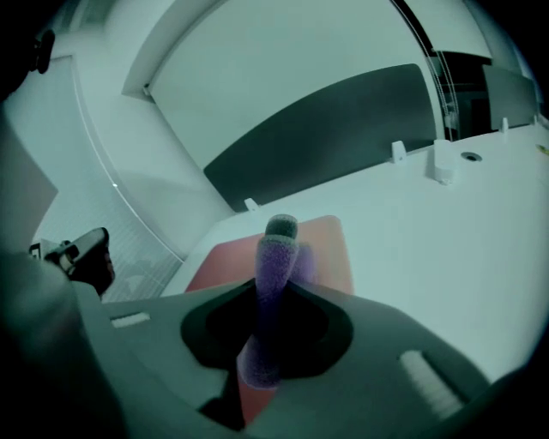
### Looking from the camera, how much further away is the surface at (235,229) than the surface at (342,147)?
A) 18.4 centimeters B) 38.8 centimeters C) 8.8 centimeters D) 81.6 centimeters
A) 18.4 centimeters

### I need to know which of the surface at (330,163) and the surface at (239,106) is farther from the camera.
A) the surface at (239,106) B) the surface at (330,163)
A) the surface at (239,106)

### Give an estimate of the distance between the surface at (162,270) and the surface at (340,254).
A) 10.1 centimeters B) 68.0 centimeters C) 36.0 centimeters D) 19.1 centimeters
B) 68.0 centimeters

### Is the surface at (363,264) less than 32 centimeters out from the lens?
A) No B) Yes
B) Yes

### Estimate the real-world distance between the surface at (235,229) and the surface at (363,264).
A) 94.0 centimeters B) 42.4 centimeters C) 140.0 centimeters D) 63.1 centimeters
B) 42.4 centimeters

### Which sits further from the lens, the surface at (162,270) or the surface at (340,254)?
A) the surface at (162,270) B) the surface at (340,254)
A) the surface at (162,270)

